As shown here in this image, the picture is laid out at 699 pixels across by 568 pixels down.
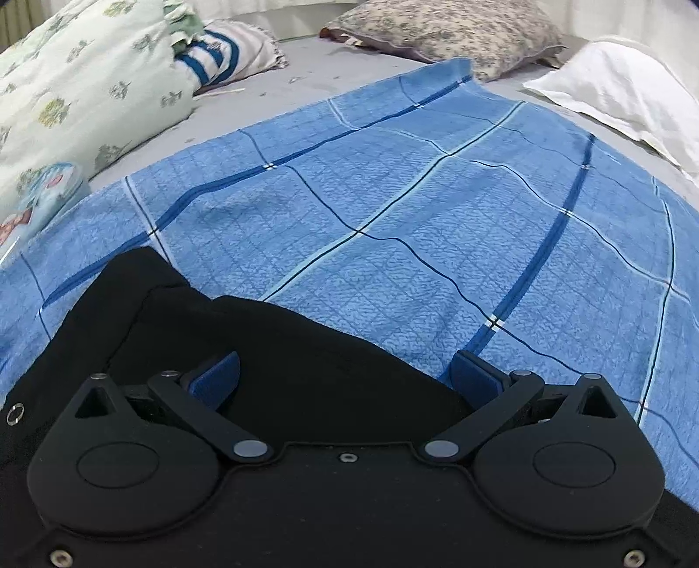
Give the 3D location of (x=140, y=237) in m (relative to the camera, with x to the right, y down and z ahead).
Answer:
(-0.147, -0.026, 0.197)

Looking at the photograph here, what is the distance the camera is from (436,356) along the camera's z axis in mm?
142

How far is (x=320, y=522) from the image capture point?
0.04 metres

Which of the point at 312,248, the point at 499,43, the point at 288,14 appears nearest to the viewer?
the point at 312,248

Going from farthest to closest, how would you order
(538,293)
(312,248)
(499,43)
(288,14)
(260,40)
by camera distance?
(288,14) → (260,40) → (499,43) → (312,248) → (538,293)

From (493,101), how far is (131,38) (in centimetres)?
51.1

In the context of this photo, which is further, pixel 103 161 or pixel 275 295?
pixel 103 161

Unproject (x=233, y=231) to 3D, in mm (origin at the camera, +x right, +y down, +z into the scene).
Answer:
(-74, -28, 201)

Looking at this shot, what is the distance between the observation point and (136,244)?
0.19m

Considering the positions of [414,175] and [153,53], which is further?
[153,53]

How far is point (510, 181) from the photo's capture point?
21.6 cm

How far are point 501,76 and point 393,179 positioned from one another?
569mm

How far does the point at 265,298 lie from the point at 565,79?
646 mm

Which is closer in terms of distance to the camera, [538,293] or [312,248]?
[538,293]

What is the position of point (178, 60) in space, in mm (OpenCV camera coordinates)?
(-333, -420, 474)

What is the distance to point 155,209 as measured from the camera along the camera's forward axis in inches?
8.03

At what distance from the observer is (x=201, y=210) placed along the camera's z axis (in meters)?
0.21

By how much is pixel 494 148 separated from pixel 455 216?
0.361ft

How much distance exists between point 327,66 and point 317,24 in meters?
0.76

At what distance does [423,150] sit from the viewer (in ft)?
0.81

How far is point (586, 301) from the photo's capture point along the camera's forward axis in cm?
15.1

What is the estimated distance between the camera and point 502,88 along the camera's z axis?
47.6 cm

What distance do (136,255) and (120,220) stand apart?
0.05m
